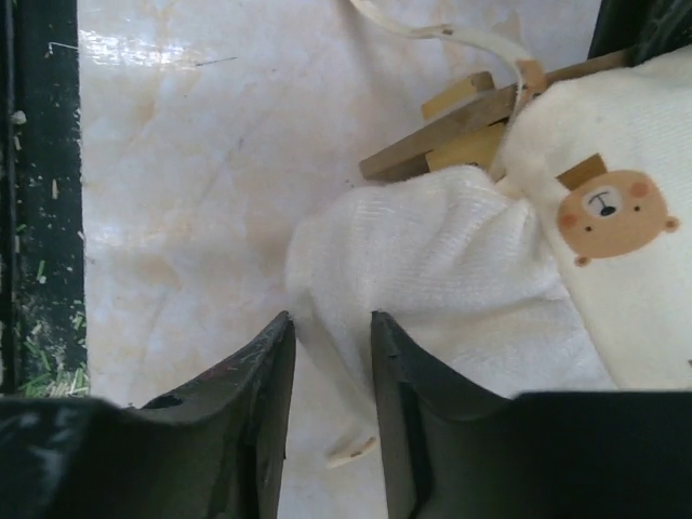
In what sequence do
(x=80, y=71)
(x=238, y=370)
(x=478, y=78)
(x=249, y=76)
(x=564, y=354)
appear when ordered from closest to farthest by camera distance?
(x=238, y=370) → (x=564, y=354) → (x=478, y=78) → (x=80, y=71) → (x=249, y=76)

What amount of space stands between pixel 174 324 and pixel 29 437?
0.178m

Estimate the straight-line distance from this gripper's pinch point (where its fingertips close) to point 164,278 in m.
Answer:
0.096

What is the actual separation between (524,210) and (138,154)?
6.57 inches

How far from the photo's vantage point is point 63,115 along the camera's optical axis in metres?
0.187

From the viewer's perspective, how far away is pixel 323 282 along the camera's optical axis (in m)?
0.138

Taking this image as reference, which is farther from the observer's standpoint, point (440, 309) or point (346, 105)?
point (346, 105)

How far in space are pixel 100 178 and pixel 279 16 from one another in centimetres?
12.0

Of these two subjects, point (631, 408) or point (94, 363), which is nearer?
point (631, 408)

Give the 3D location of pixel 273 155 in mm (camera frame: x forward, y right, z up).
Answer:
(215, -37, 55)

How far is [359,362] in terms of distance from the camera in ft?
0.449

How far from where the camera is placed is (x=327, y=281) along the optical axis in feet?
0.452

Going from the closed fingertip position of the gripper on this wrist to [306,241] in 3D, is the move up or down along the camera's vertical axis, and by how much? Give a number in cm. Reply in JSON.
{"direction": "up", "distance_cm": 2.7}

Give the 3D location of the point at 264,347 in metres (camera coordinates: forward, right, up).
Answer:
(0.107, -0.021, -0.021)

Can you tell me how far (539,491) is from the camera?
38mm

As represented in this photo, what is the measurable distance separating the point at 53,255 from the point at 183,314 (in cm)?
6.2

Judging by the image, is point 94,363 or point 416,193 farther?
point 94,363

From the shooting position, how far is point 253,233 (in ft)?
0.696

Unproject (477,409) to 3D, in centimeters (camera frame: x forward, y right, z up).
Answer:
(6.8, 2.1, -2.3)

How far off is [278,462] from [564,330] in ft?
0.319

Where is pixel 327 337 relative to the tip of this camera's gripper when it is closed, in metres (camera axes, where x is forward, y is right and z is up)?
(-0.009, -0.003, -0.005)

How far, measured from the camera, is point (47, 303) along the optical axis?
0.627 feet

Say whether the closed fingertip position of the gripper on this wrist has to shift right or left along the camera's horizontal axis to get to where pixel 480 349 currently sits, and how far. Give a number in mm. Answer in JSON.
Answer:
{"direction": "right", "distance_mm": 47}

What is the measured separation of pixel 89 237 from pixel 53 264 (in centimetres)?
2.1

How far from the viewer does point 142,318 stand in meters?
0.195

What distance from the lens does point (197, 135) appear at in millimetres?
202

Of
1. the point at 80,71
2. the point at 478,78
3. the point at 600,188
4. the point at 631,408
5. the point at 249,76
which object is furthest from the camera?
the point at 249,76
